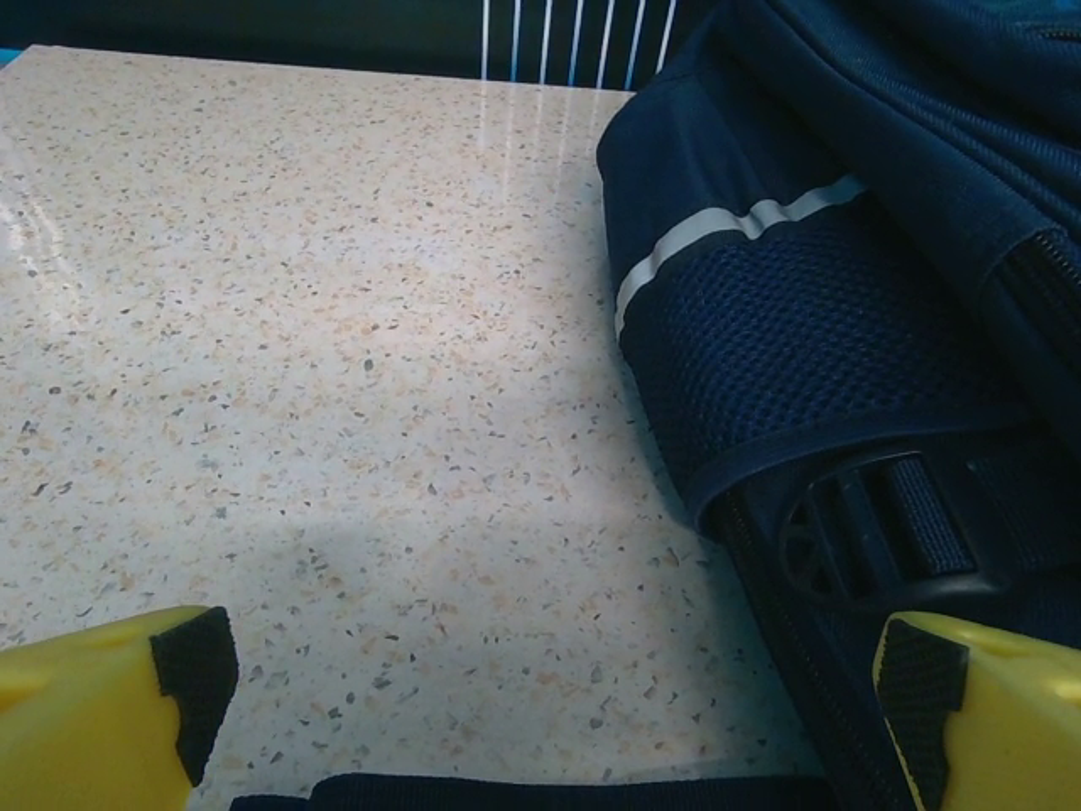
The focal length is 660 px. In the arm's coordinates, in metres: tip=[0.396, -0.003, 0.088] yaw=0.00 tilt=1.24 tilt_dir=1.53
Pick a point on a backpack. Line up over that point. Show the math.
Backpack: pixel (811, 320)
Going straight down, the gripper lands at: (512, 787)
Gap right in the image ≈ 0.066 m
Gap up in the image ≈ 0.091 m
Image right, in the arm's axes = (cos(yaw), sin(yaw)) = (cos(0.00), sin(0.00)) = (1.000, 0.000)
Image up, in the arm's axes = (-sin(yaw), cos(yaw)) = (0.000, 1.000)
Move = gap right × image right + gap up × image up = 0.066 × (1.000, 0.000) + 0.091 × (0.000, 1.000) = (0.066, 0.091) m
Goal = tip + move = (0.396, -0.003) + (0.066, 0.091) = (0.462, 0.088) m
Distance to move = √(0.066² + 0.091²) = 0.112 m
Lined up to begin with (within 0.02 m)? 0.112 ≥ 0.02, so no
